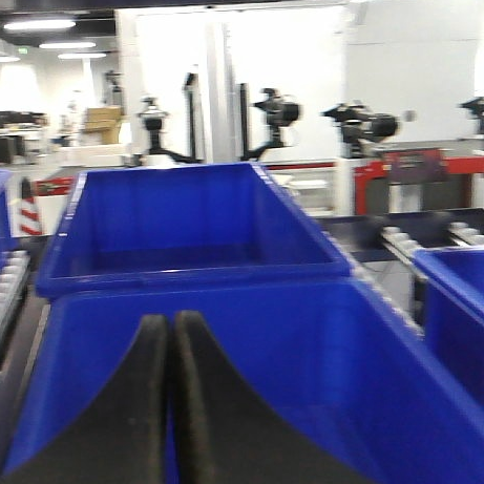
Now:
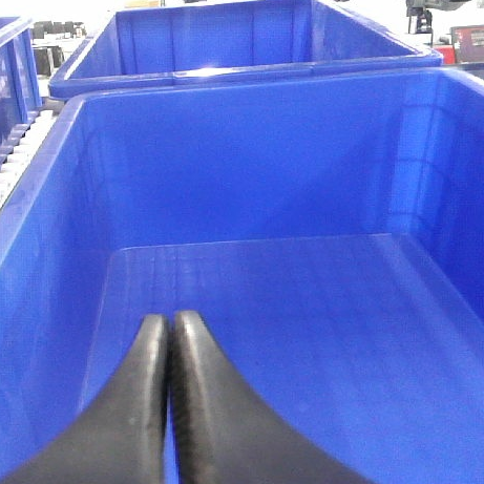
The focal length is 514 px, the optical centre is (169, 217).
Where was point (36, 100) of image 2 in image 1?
[9, 242]
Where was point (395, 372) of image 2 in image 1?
out of view
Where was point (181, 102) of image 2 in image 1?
[148, 303]
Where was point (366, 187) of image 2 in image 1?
[302, 367]
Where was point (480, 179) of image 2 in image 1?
[385, 379]
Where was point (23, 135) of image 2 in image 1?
out of view
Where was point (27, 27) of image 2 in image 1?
[6, 184]
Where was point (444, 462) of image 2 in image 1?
out of view
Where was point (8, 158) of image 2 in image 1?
out of view
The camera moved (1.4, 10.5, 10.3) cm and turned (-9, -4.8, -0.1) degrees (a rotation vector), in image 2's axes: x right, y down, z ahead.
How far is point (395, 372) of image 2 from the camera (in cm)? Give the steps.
In image 1: out of view, so can't triangulate
Depth: about 36.3 cm
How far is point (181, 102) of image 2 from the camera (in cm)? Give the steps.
In image 1: (148, 303)
Lens distortion: small
Without the rotation = (148, 303) rotated by (9, 4.8, 0.1) degrees = (191, 221)
Shift in y = 221 - 102 = 119 px
Pixels from centre = 221 - 217 = 4 px
Depth = (focal length * move down - pixels from centre * move ahead) / shift = (514 * 10.5 - 4 * 10.3) / 119 = (5397 - 41.2) / 119 = 5355.8 / 119 = 45.0 cm
